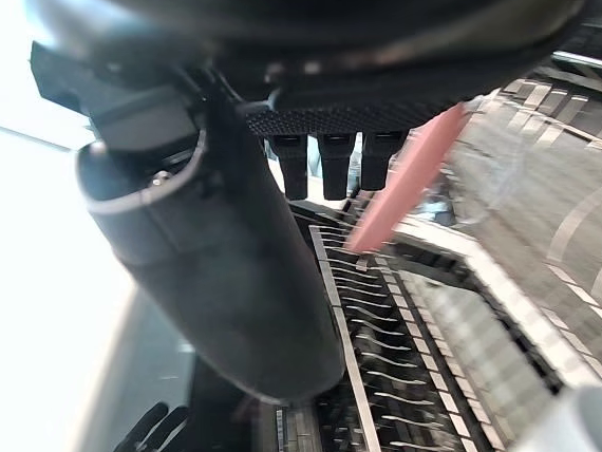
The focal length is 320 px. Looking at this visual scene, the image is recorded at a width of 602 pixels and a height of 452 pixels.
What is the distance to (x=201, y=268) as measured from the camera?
0.211 feet

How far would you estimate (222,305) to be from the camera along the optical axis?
0.071 meters

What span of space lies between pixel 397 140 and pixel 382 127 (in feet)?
0.119

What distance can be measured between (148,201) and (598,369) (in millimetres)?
801

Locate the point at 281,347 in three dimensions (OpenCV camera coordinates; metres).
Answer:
(-0.005, 0.032, 0.083)

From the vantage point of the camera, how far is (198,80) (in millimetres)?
50

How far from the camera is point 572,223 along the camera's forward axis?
0.681m

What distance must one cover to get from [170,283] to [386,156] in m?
0.093

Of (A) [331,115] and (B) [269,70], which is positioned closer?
(B) [269,70]

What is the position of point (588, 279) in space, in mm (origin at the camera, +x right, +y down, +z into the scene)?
(595, 111, 622)

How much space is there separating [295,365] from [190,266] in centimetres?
4.4

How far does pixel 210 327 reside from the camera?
7.4 cm

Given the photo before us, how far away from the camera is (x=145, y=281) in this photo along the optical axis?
6.4cm

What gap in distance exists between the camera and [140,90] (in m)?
0.050

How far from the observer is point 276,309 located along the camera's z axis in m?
0.077

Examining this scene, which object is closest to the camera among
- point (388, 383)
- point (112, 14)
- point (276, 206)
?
point (112, 14)

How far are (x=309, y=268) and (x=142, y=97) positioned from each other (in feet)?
0.163

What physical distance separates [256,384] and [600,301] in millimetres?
795

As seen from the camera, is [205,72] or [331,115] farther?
[331,115]

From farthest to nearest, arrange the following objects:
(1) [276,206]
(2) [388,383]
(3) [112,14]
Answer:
(2) [388,383] > (1) [276,206] > (3) [112,14]

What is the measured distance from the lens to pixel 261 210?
0.209 feet

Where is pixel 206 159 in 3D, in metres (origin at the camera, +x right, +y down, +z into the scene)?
(-0.016, -0.011, 0.055)

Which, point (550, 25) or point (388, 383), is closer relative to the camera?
point (550, 25)
